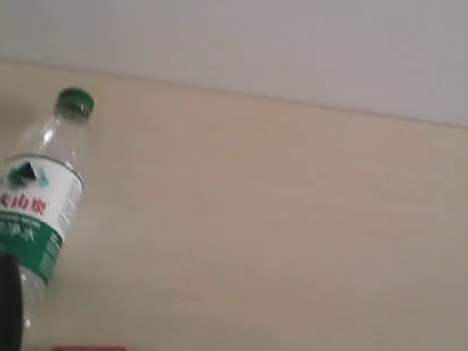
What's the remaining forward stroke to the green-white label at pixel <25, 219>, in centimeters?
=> 25.7 centimeters
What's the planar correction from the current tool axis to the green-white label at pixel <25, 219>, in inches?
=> 6.4 inches to the left and 4.8 inches down
